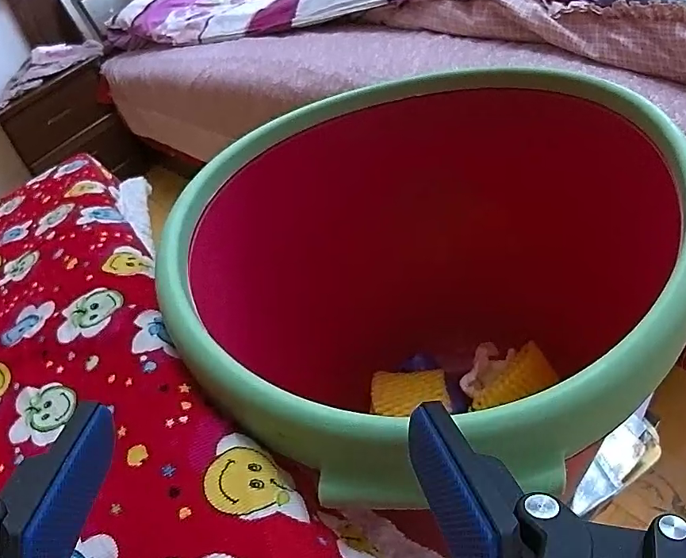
Does the green-rimmed red bin @ x=436, y=86 sit beyond the 600 mm mark from the camera? Write 1 for yes and 0 for no.
Answer:
0
How far from the green-rimmed red bin @ x=436, y=86 is point x=439, y=253? Report lengths in mm.
Answer:
Approximately 121 mm
Seen from the camera, which is farther off, point x=439, y=253 or point x=672, y=240?
Answer:
Point x=439, y=253
Could you estimate how much farther point x=286, y=59 is from the camera than point x=405, y=555? Report lengths in mm.
Answer:
Approximately 710 mm
Estimate the real-world distance between point x=286, y=59 and point x=278, y=436. Report lengths in mm.
Answer:
Approximately 869 mm
From the camera, how far is point x=523, y=225? Report lengths in mm.
Answer:
Approximately 310 mm
Measured from the camera, is point x=530, y=245 farther than point x=278, y=436? Write 1 for yes and 0 for no.
Answer:
1
